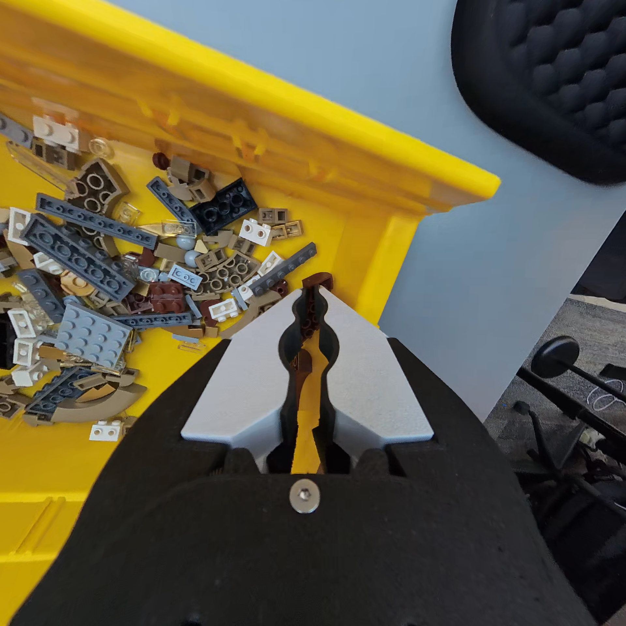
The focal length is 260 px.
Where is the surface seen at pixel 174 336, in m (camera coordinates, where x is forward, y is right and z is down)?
(0.164, -0.087, 0.015)

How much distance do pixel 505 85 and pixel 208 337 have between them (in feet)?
0.727

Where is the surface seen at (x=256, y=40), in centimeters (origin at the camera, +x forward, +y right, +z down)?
(12.4, -2.7, -12.9)

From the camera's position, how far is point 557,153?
0.165m

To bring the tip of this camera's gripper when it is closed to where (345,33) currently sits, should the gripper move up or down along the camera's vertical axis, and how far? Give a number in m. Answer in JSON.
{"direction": "up", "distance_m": 0.123}

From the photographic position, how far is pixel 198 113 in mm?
67

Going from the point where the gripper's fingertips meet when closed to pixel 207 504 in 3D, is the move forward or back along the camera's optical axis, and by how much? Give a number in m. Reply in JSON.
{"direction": "back", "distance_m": 0.104}

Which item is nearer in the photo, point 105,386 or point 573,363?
point 105,386

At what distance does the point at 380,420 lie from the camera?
0.222 ft

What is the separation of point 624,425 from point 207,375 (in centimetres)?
269.6

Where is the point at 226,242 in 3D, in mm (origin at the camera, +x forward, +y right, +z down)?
(148, -49, -40)

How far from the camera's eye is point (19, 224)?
12.4 cm

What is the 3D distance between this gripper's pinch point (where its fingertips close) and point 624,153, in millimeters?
212

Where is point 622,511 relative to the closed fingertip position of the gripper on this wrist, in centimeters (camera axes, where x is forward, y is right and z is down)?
(87.1, 120.7, 78.9)

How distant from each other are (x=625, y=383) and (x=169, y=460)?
2381 mm

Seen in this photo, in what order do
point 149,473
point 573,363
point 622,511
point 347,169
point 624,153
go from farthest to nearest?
point 573,363
point 622,511
point 624,153
point 347,169
point 149,473

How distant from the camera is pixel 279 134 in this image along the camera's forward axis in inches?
2.63

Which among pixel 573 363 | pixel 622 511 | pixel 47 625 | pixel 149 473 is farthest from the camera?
pixel 573 363

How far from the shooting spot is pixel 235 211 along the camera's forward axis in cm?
14.4

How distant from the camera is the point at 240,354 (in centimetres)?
8.9

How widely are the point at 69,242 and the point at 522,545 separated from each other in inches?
7.34

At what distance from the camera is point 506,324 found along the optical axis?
227mm

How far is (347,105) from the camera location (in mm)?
142

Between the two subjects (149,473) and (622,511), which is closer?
(149,473)

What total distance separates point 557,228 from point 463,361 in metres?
0.123

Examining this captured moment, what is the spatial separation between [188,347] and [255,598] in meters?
0.152

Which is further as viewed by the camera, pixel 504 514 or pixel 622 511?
pixel 622 511
